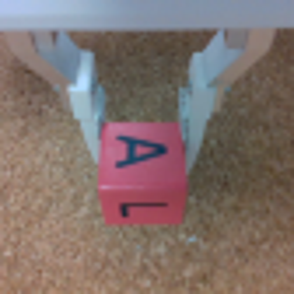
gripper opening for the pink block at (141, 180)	3.6 cm.
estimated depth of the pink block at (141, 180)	15.6 cm.
